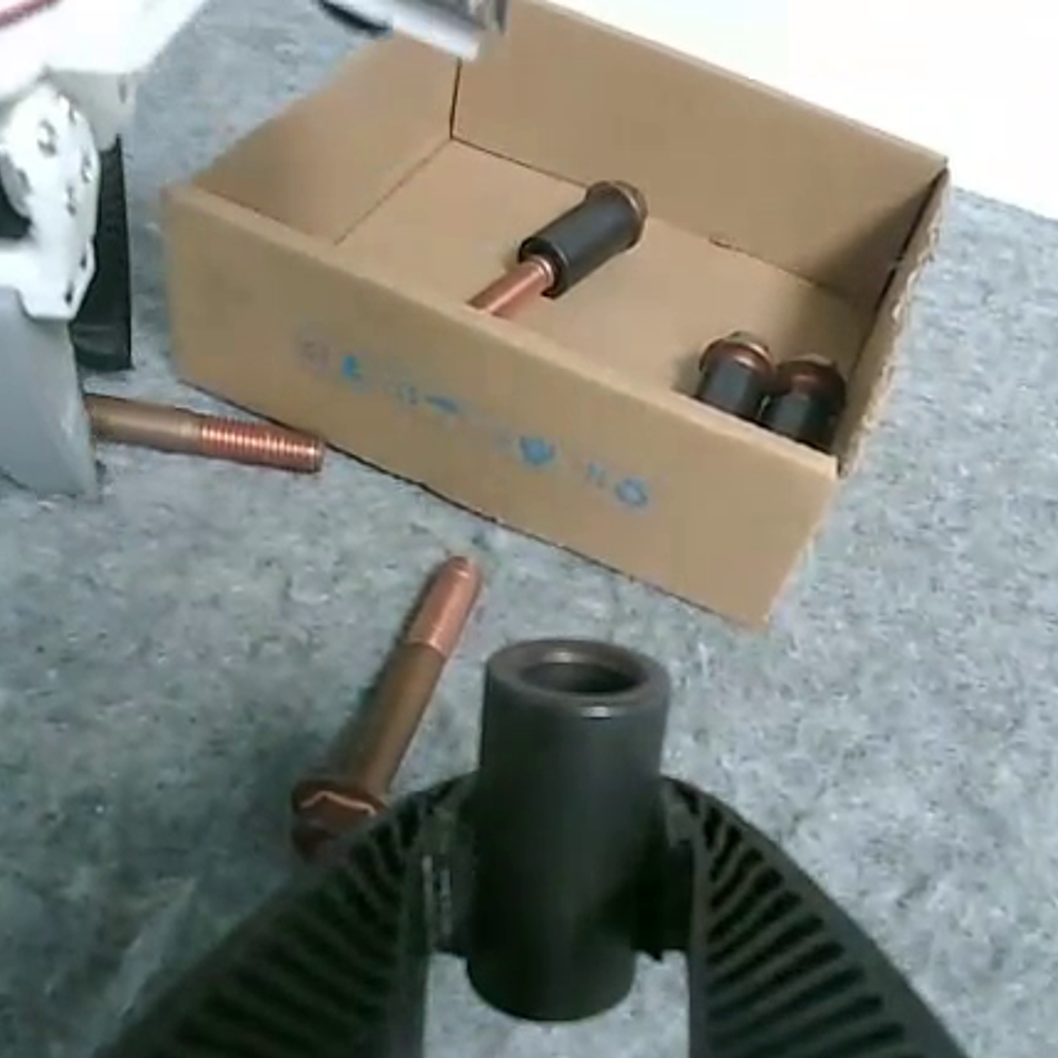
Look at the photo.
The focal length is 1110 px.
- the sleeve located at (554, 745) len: 1.6 inches
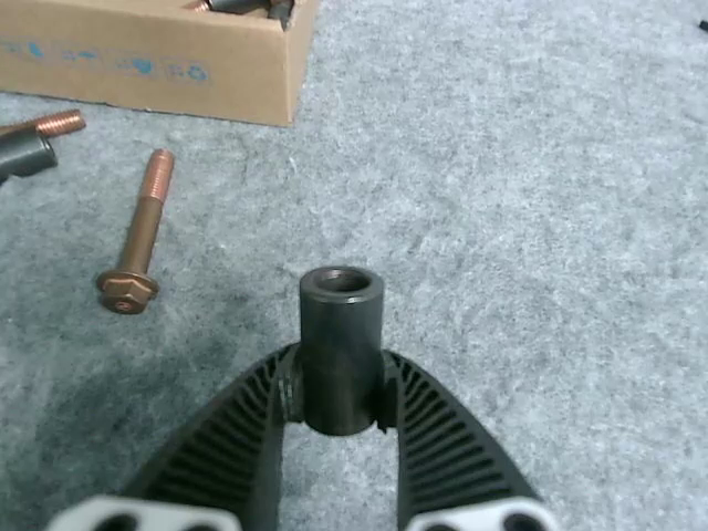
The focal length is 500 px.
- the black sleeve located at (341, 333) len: 1.6 inches
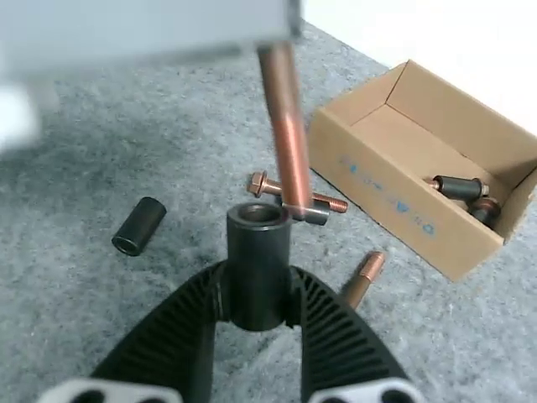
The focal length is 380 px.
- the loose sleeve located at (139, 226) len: 1.5 inches
